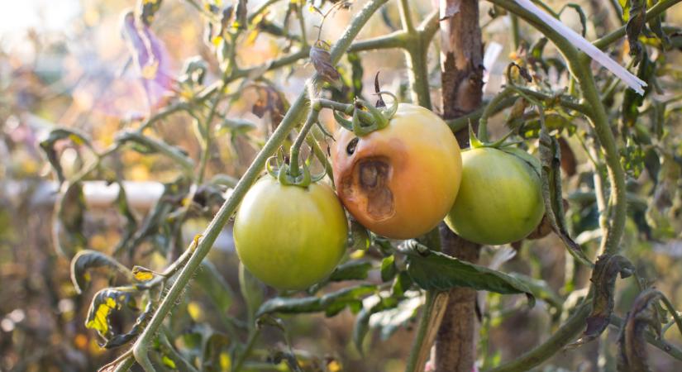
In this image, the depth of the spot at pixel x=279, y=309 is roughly seventy-seven centimetres.
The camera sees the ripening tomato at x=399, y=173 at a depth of fifty-four centimetres.
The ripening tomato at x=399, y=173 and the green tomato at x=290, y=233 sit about six centimetres from each other.
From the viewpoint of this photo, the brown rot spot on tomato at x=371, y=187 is fifty-four centimetres away.
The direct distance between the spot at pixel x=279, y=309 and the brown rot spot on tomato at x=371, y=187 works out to twenty-six centimetres.
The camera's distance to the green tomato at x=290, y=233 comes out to fifty-four centimetres.
